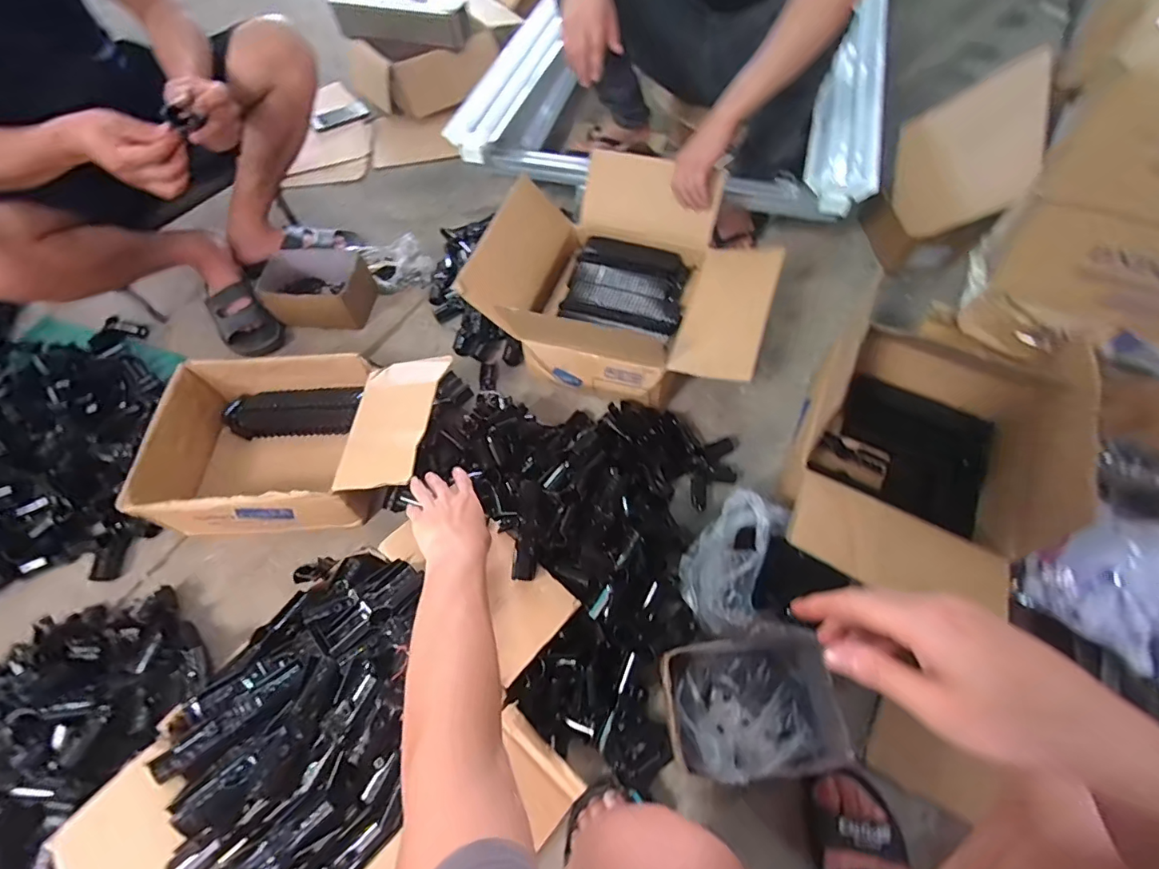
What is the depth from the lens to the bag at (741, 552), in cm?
73.2
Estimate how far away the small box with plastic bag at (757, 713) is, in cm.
66.5
